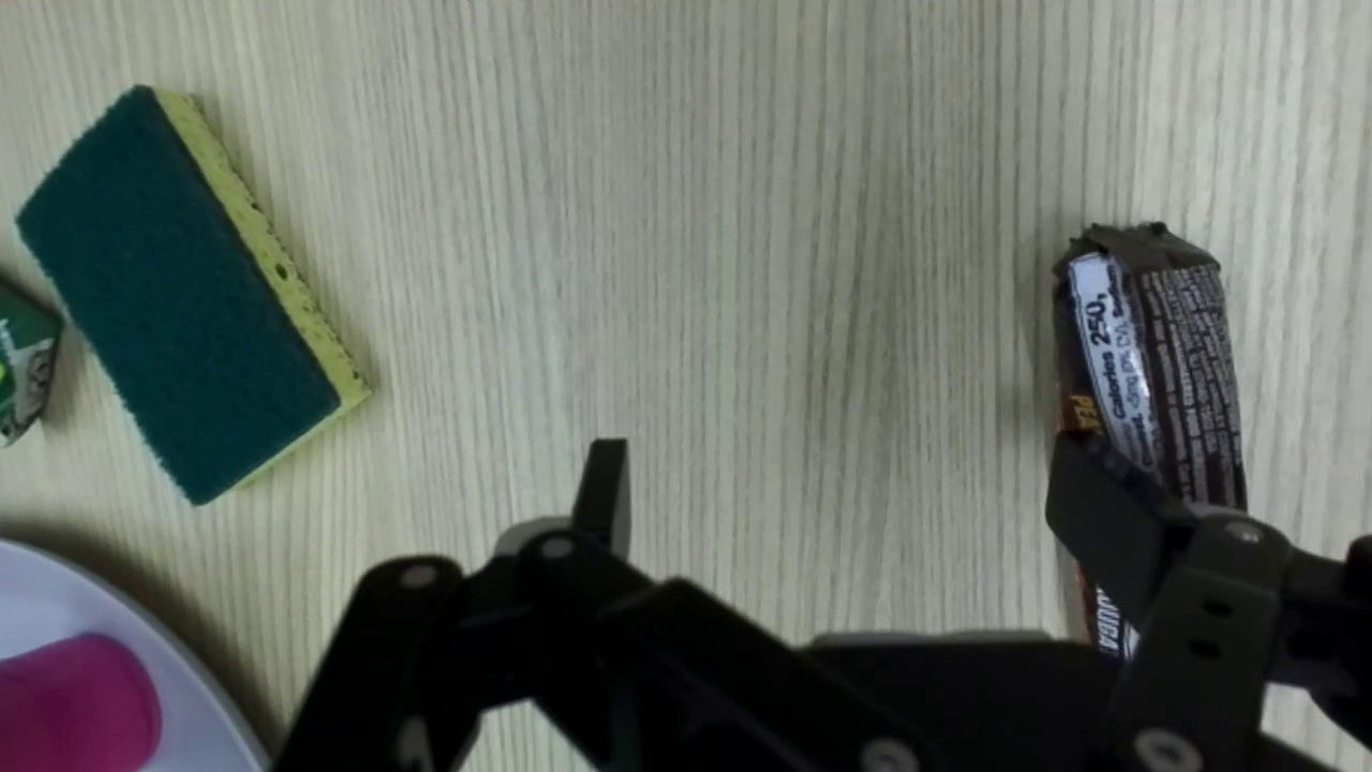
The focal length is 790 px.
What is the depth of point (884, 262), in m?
0.192
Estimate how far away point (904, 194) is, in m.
0.188
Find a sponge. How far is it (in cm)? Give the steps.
Position in the image: (177, 300)
Edges: (84, 132), (283, 455)
Span in the image = √((283 - 84)² + (455 - 132)²) = 379 px
True span ≈ 11.3 cm
Distance = focal length × true span / span in the image = 790 × 11.3 / 379 = 23.6 cm
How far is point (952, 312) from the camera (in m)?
0.189
